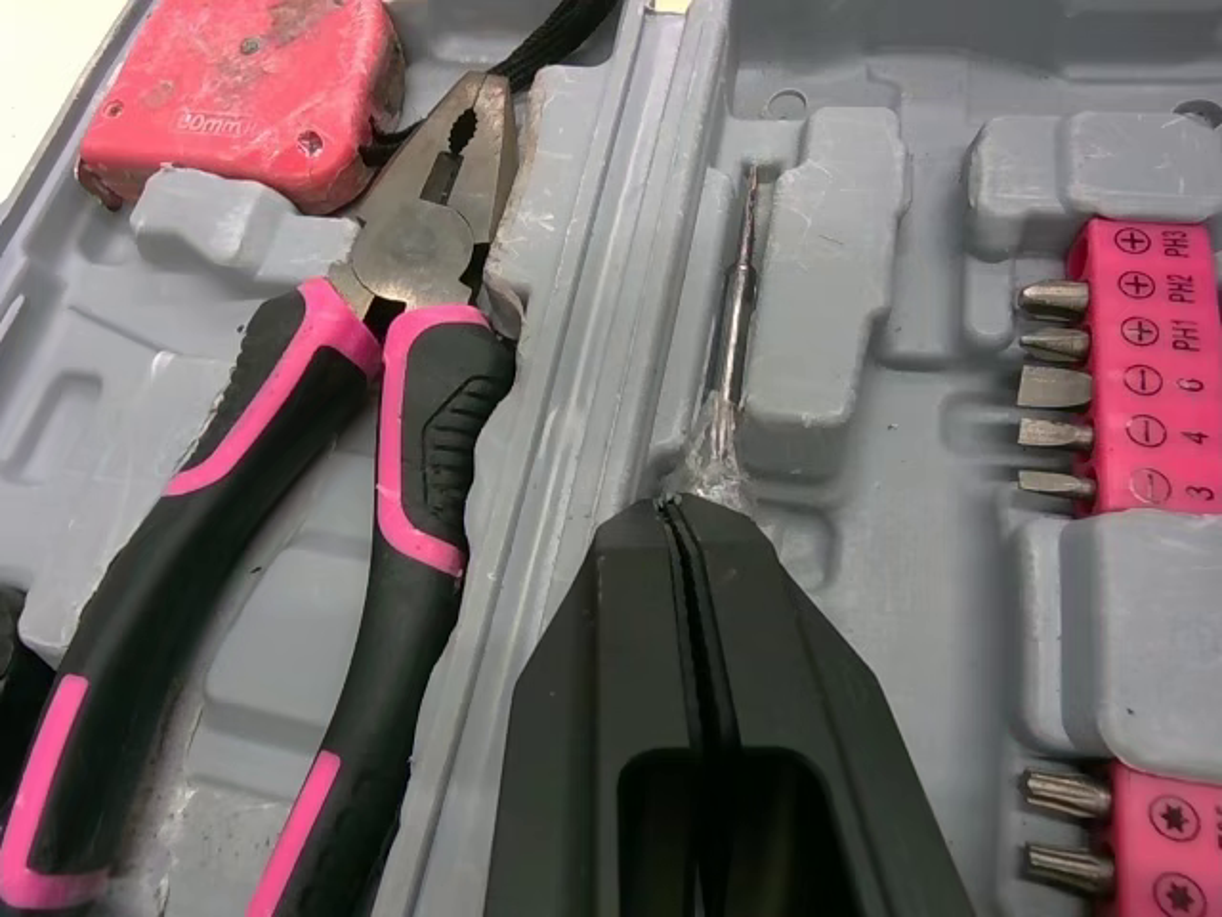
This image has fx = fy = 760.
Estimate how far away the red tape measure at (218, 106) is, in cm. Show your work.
True size ≈ 6.2 cm
Edge pixels: (98, 106), (400, 106)
Size in the image = 400 - 98 = 302 px
Distance = focal length × true size / size in the image = 760 × 6.2 / 302 = 15.6 cm
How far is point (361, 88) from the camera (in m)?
0.149
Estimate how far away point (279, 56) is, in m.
0.152
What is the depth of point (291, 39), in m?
0.153
